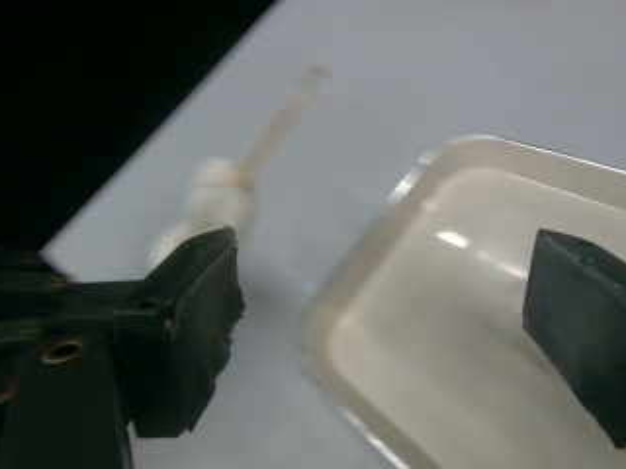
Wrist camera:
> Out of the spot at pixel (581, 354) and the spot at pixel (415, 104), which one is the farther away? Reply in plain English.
The spot at pixel (415, 104) is more distant.
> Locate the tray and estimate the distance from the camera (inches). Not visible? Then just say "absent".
(513, 243), 7.7 inches
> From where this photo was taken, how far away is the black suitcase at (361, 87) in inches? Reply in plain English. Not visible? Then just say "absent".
absent
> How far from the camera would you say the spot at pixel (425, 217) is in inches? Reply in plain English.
Roughly 8.9 inches from the viewpoint.
